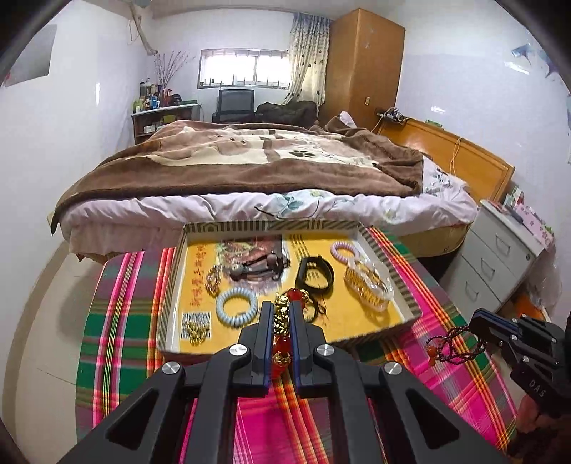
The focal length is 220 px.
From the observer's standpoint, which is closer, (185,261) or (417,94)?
(185,261)

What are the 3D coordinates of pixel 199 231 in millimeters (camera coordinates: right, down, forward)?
(-143, -31, 359)

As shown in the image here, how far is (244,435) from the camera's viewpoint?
0.15 m

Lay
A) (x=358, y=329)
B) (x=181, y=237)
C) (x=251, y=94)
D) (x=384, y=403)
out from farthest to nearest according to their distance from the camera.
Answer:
(x=251, y=94) > (x=181, y=237) > (x=358, y=329) > (x=384, y=403)

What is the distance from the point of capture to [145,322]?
0.23m

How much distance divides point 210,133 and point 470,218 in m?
1.52

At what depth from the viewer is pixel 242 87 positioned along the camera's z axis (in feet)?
6.91

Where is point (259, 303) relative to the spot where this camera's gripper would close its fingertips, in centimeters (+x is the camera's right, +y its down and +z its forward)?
(-3.0, 3.5, 14.7)

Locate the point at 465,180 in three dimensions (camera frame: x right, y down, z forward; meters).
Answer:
(1.215, -0.459, 1.028)

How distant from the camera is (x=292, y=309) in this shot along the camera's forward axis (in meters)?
0.11

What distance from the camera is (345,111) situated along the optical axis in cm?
177.2

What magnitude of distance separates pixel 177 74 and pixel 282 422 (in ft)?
9.96

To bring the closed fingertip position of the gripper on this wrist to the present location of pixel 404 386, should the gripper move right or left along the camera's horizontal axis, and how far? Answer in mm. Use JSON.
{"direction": "right", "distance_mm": 39}

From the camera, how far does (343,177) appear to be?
2.896ft

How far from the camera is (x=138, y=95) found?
161.7cm

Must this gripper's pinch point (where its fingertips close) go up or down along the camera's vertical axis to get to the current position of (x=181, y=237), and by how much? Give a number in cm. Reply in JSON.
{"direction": "up", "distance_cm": 5.5}

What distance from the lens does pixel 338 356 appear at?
72 mm

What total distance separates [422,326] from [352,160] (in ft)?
3.58

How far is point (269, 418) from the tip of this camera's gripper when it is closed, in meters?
0.14

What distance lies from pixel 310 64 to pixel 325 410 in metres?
2.96

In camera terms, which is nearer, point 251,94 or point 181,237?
point 181,237

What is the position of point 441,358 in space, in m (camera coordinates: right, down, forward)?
(0.224, 0.155, 0.222)

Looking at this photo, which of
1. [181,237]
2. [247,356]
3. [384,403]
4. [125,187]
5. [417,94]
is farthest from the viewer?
[417,94]

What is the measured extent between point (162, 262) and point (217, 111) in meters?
2.53

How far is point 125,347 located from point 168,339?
67 millimetres

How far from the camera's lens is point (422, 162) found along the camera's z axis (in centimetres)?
107.8

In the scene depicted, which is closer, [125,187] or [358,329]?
[358,329]
